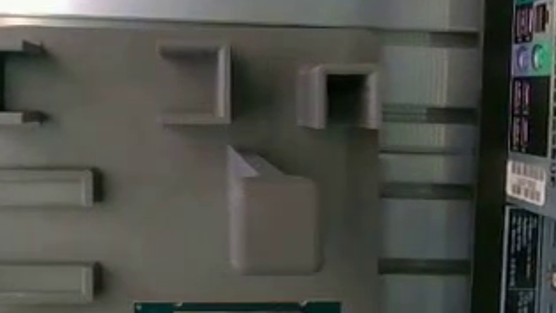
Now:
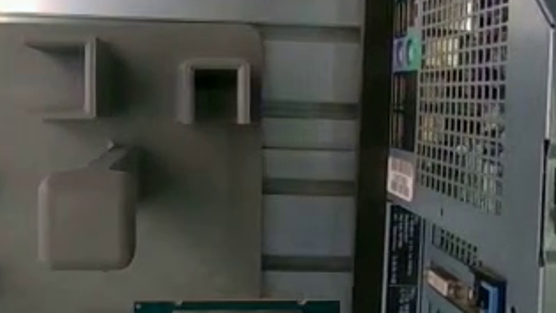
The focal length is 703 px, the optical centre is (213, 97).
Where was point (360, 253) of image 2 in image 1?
[478, 257]
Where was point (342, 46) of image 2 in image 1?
[456, 51]
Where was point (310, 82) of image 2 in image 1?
[425, 86]
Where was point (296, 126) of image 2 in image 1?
[411, 130]
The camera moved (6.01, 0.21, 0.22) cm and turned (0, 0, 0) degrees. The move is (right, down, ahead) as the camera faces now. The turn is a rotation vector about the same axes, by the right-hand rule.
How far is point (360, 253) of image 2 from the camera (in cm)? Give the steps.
Same point in image 1: (478, 257)
Lens distortion: small
With the camera's turn undone = (478, 257) rotated by (0, 0, 0) degrees = (478, 257)
Shift in x = 478 − 360 = 118 px
Pixels from centre = 478 − 213 = 265 px
Depth = (focal length × move right − pixels from centre × move ahead) ÷ shift = (703 × 6.01 − 265 × 0.22) ÷ 118 = (4225.03 − 58.3) ÷ 118 = 4166.73 ÷ 118 = 35.3 cm
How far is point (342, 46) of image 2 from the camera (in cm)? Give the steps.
Same point in image 1: (456, 51)
Lens distortion: small
With the camera's turn undone = (456, 51) rotated by (0, 0, 0) degrees = (456, 51)
Shift in x = 456 − 342 = 114 px
Pixels from centre = 456 − 213 = 243 px
Depth = (focal length × move right − pixels from centre × move ahead) ÷ shift = (703 × 6.01 − 243 × 0.22) ÷ 114 = (4225.03 − 53.46) ÷ 114 = 4171.57 ÷ 114 = 36.6 cm
